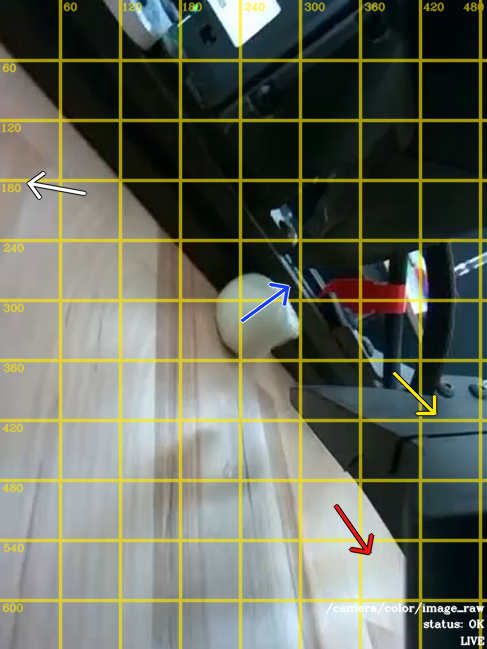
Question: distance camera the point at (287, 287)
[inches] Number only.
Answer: 5.5

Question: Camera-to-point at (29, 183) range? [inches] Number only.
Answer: 2.9

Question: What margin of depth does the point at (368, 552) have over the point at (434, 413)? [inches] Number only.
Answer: 2.9

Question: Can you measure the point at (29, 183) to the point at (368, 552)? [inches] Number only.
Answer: 5.8

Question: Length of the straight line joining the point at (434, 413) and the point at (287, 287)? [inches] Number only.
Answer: 3.0

